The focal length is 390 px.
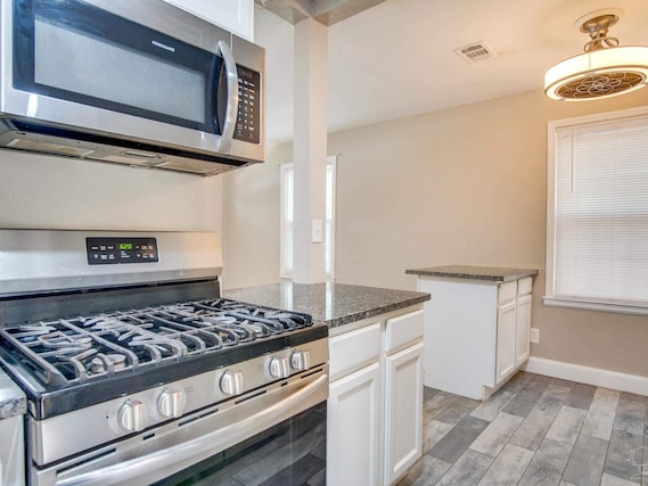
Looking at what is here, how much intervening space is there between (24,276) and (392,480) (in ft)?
4.80

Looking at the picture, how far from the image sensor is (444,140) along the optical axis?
3728mm

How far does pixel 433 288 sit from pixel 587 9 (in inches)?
75.1

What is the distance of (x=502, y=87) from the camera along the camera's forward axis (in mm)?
3165

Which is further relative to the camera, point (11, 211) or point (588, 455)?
point (588, 455)

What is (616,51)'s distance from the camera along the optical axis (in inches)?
75.2

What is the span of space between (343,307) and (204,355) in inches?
25.5

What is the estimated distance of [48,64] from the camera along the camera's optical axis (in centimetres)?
87

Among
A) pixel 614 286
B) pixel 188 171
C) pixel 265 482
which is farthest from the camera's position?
pixel 614 286

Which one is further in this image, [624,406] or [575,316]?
[575,316]

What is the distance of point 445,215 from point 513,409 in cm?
180

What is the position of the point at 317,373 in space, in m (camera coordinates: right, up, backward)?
(-0.02, -0.39, -1.15)

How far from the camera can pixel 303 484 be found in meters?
1.11

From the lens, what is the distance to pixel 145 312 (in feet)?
3.94

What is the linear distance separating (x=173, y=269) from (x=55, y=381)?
0.73m

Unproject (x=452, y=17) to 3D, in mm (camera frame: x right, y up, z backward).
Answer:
(723, 1268, -2174)

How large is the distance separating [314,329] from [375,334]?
37cm

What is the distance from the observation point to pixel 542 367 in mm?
3200

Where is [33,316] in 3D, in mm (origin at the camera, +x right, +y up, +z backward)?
(-780, -199, -1048)

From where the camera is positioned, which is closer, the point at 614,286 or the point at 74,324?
the point at 74,324

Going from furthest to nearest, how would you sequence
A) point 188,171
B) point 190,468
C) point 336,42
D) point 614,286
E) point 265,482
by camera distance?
point 614,286, point 336,42, point 188,171, point 265,482, point 190,468

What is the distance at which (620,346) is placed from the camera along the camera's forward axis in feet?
9.48

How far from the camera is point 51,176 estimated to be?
3.75 ft
